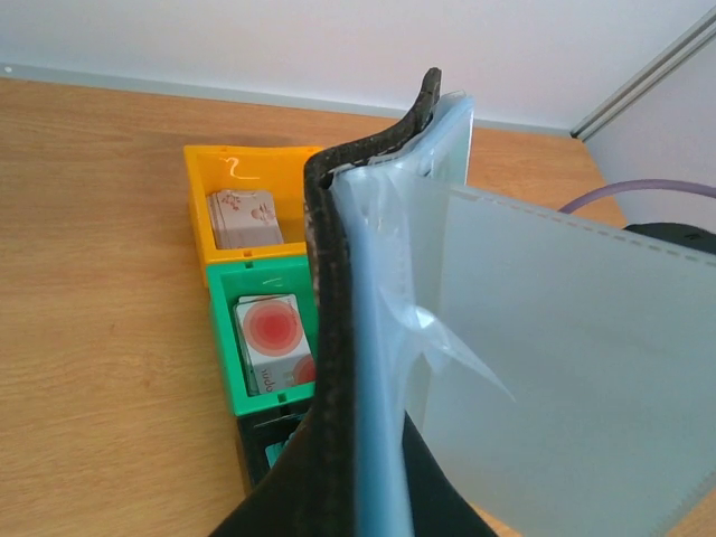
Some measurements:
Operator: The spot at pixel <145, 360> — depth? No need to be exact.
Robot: 0.37 meters
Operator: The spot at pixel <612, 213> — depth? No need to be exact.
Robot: 0.78 meters
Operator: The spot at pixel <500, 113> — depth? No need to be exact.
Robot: 0.77 meters
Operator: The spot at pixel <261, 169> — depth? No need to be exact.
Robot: 0.44 meters
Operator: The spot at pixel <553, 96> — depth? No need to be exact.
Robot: 0.76 meters
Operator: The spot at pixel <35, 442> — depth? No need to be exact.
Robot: 0.32 meters
